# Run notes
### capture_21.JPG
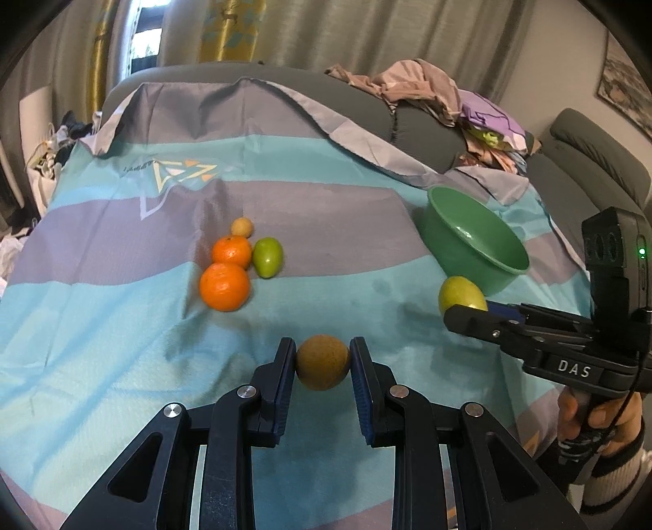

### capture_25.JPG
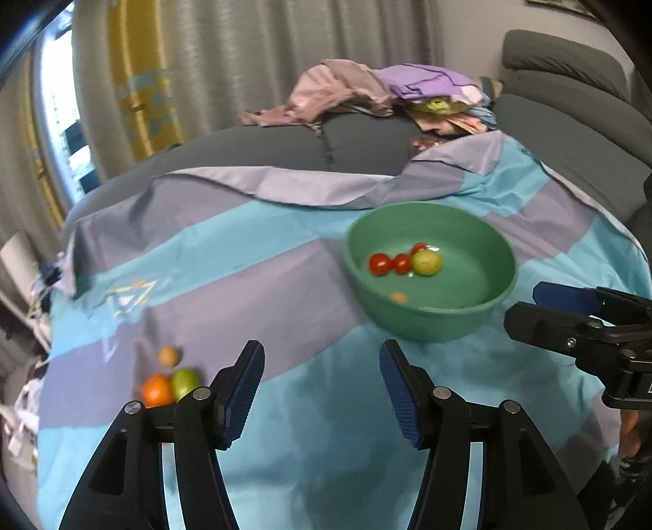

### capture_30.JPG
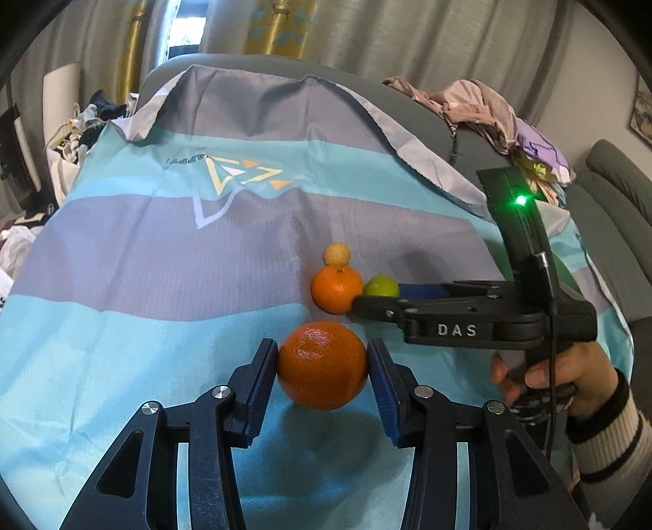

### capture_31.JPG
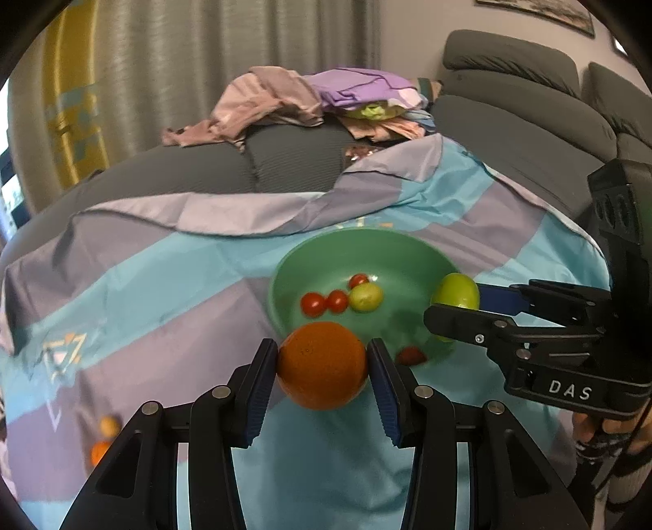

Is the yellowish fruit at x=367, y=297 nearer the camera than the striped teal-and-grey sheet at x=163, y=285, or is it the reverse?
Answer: the yellowish fruit
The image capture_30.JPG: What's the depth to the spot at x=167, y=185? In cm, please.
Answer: ~26.5 cm
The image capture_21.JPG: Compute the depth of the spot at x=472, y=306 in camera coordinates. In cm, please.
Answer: ~15.1 cm
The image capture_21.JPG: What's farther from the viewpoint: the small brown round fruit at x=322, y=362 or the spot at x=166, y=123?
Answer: the spot at x=166, y=123
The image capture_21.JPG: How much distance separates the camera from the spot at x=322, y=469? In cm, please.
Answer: ~14.3 cm
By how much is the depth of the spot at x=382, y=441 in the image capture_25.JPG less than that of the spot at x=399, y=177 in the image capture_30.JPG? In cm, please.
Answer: 31.5 cm
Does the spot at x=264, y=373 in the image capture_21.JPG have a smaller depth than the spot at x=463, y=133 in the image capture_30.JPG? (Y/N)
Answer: Y
